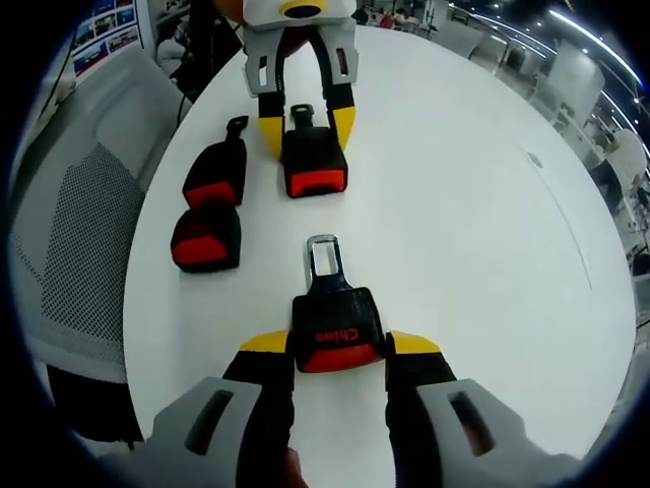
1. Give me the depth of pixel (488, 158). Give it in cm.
23.2 cm.
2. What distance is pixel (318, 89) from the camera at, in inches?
11.5 in.
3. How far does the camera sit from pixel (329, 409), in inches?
4.2 in.
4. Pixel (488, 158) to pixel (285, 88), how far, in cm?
34.2 cm.
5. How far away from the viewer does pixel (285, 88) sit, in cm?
29.7 cm.
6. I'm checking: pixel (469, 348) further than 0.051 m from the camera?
Yes.
